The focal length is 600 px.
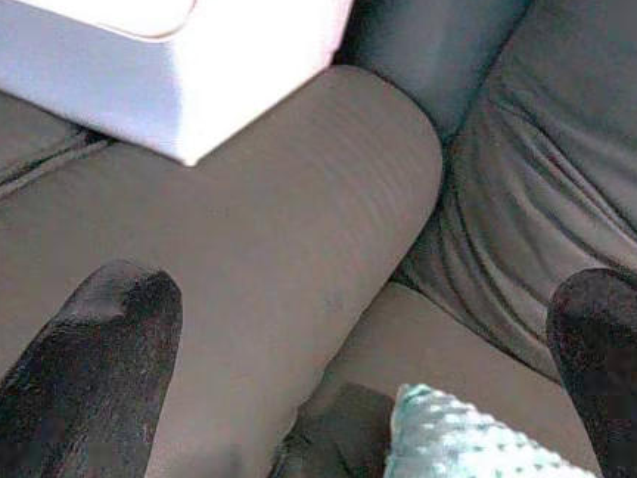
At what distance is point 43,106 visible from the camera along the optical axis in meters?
0.45

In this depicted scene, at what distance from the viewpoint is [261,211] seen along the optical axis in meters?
0.45

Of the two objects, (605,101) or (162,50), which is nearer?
(162,50)

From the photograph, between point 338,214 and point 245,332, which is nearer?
point 245,332

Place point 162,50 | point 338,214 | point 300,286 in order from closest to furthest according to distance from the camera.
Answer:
point 162,50 → point 300,286 → point 338,214

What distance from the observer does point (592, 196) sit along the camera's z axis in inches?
22.88

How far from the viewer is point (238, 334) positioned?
0.38m

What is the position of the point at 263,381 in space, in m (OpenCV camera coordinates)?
(-0.035, 0.092, 0.383)

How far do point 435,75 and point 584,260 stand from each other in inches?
10.23

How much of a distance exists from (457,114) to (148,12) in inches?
17.51

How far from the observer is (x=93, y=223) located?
15.00 inches

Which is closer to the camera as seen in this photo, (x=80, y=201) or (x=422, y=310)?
(x=80, y=201)

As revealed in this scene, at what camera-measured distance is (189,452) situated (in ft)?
1.06

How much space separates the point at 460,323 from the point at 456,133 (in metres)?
0.22

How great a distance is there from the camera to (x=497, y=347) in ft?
2.09

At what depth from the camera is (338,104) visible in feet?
2.00

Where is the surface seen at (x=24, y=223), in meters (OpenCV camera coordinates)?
(-0.180, -0.009, 0.368)

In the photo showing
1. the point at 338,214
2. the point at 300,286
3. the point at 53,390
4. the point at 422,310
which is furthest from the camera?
the point at 422,310

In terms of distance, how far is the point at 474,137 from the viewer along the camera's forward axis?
65.8cm

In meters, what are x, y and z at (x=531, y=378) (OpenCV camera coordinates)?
(0.224, 0.147, 0.618)

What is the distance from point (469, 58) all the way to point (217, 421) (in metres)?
0.49

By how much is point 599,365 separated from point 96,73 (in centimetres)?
38.8

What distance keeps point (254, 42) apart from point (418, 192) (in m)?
0.26
